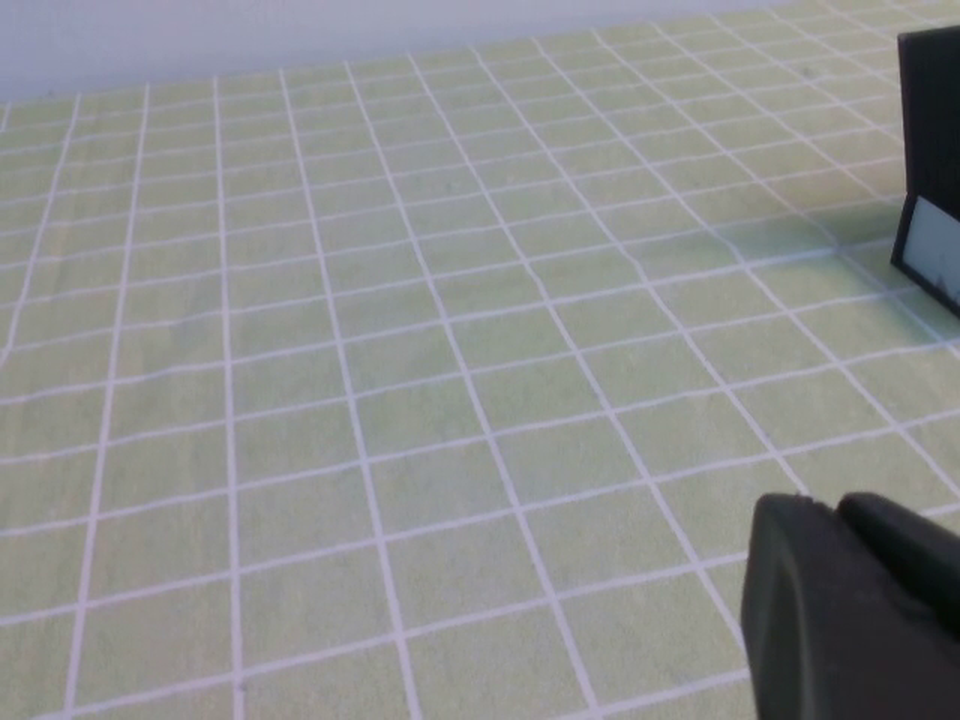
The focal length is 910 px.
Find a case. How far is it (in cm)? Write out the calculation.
Position in the image: (933, 150)
Endpoints: (925, 32), (925, 290)
Apparent size = 290 - 32 = 258 px
True size ≈ 10.9 cm
Distance from the camera = focal length · true size / apparent size = 910 · 10.9 / 258 = 38.4 cm
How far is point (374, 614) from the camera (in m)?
0.281
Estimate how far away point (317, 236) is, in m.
0.476
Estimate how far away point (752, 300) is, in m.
0.404
